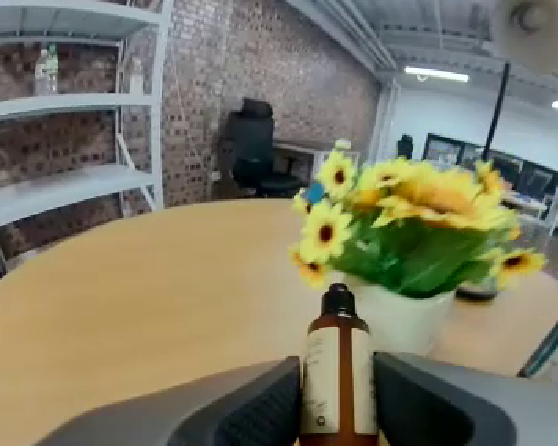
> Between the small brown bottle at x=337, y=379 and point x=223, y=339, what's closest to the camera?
small brown bottle at x=337, y=379
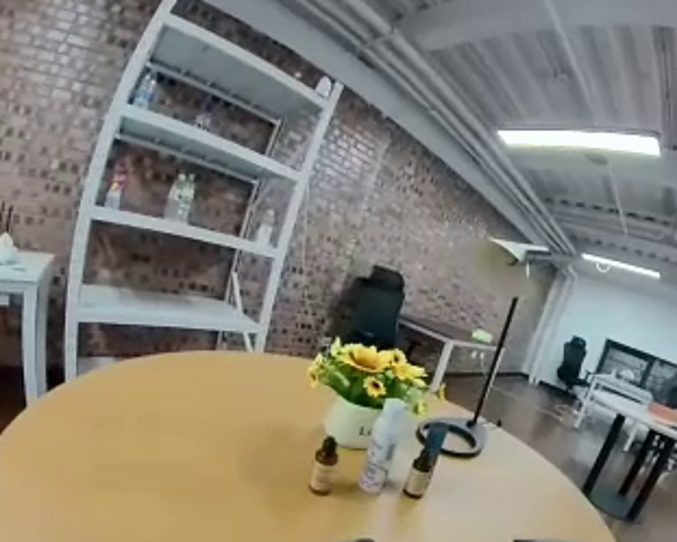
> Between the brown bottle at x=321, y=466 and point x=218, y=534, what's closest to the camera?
point x=218, y=534
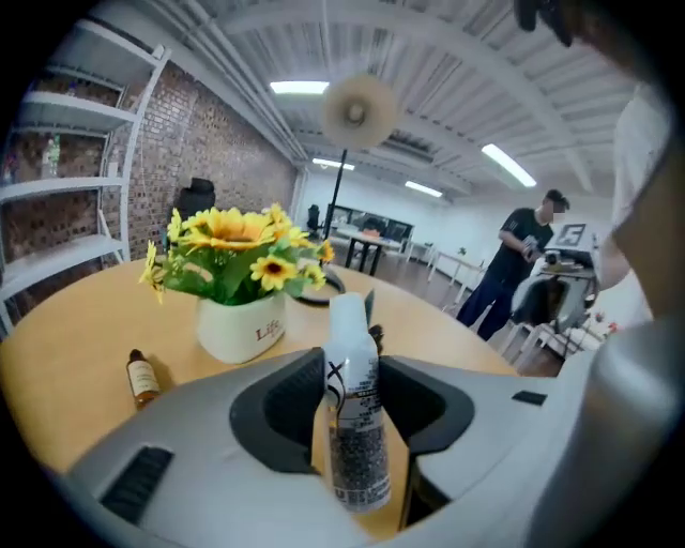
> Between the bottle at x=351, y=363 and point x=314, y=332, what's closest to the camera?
bottle at x=351, y=363
